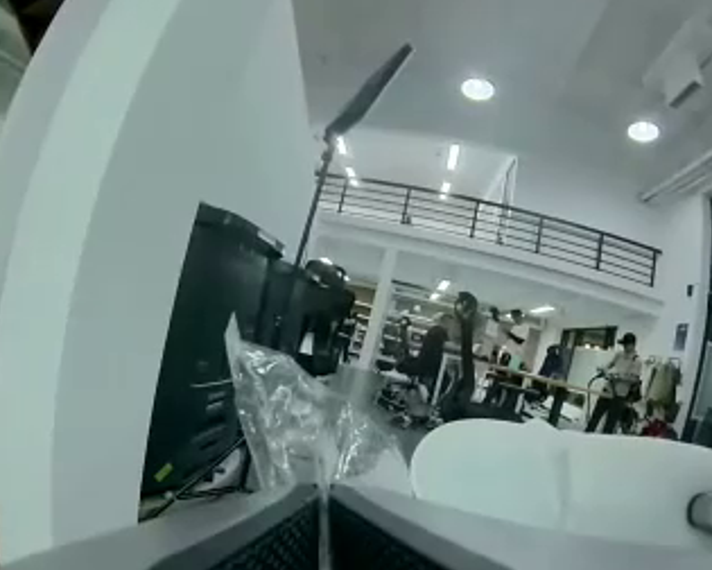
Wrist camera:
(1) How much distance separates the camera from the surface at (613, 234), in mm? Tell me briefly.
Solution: In this image, the depth of the surface at (613, 234) is roughly 5717 millimetres.
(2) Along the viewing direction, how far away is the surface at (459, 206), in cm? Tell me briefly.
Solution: The surface at (459, 206) sits 615.3 centimetres from the camera.
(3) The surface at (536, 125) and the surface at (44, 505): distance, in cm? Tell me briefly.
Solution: Going straight from the surface at (536, 125) to the surface at (44, 505) covers 713.4 centimetres.
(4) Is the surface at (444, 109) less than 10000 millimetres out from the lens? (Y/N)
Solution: Y
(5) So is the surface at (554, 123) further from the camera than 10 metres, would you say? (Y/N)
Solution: N
